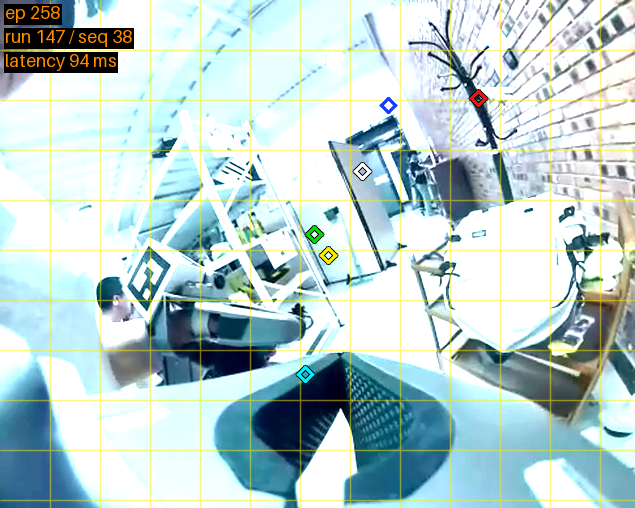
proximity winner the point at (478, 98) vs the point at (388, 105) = point at (478, 98)
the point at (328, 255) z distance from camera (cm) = 282
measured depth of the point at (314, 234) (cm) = 281
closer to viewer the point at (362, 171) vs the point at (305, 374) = point at (305, 374)
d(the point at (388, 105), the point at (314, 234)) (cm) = 494
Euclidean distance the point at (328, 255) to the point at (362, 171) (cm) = 135
